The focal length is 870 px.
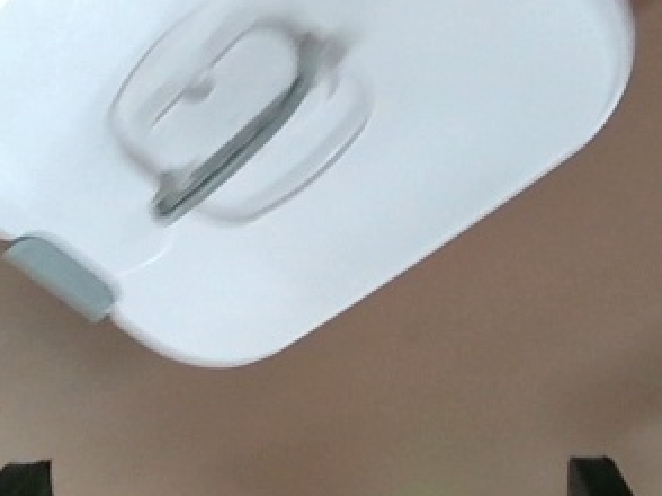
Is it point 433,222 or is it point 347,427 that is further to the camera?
point 347,427

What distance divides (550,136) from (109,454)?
636 mm

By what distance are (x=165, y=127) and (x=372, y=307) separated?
0.311 m

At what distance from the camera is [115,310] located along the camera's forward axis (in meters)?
0.507

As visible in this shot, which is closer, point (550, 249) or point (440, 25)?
point (440, 25)

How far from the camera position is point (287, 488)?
864mm

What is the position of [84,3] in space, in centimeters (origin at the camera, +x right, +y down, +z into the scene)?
(-10.9, -10.8, 38.0)

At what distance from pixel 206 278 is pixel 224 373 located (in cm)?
30.7

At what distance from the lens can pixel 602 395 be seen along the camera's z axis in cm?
70.8

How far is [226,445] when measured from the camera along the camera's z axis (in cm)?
83.8

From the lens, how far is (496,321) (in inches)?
26.56

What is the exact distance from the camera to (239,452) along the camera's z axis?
839 mm

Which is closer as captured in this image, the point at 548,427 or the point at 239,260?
the point at 239,260

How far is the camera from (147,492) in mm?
911

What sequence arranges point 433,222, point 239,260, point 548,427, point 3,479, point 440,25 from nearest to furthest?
point 3,479, point 440,25, point 433,222, point 239,260, point 548,427

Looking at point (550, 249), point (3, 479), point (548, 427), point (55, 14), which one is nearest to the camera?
point (3, 479)

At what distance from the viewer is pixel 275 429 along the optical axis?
810 millimetres

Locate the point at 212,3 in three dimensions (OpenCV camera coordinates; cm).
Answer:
(-5.1, -10.6, 37.0)

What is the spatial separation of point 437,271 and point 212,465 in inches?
13.45

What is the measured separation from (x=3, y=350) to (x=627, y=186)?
0.559m

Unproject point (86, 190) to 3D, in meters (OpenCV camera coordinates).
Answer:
(-0.125, -0.030, 0.451)

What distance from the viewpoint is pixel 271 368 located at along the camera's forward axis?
755mm

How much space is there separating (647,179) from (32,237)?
38.4 centimetres
